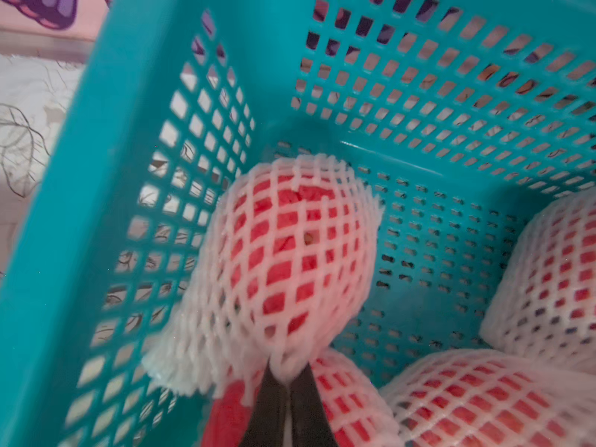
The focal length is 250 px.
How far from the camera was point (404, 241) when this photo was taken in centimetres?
18.3

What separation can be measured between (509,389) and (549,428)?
0.053ft

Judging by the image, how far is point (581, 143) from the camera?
0.467 ft

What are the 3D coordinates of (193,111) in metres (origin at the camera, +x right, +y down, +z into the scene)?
(-0.040, -0.040, 0.093)

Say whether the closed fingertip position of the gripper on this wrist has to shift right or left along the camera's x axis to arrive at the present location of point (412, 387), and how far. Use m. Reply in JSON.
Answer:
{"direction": "right", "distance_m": 0.066}

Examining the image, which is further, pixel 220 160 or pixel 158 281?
pixel 220 160

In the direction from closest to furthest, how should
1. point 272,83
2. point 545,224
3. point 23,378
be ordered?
point 23,378
point 272,83
point 545,224

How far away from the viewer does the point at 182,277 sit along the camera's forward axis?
112mm

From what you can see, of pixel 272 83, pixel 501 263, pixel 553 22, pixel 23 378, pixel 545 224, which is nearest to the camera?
pixel 23 378

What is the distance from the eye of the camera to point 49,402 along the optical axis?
0.202 feet

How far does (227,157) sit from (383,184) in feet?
0.37

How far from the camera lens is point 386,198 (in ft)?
0.60

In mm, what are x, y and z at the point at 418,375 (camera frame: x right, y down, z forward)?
(67, 80, 147)

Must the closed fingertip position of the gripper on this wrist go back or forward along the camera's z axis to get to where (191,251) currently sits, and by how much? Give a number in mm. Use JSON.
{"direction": "forward", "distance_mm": 18}

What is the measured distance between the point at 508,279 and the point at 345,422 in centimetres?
15.1

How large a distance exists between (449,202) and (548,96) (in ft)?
0.25

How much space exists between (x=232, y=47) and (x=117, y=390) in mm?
137

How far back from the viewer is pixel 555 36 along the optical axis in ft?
0.32

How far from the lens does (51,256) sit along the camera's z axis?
0.192ft

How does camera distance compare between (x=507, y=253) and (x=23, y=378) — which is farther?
(x=507, y=253)

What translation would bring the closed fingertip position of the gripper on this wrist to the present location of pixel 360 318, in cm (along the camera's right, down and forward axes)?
(4.6, 1.0, 7.7)

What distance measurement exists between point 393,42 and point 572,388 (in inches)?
6.37

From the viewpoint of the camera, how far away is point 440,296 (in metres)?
0.18

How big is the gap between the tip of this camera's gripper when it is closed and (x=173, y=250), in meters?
0.06

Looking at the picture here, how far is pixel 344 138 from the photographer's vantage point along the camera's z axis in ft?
0.56

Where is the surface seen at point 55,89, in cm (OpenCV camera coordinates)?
(-16.2, -8.3, 15.8)

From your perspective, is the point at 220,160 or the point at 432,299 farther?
the point at 432,299
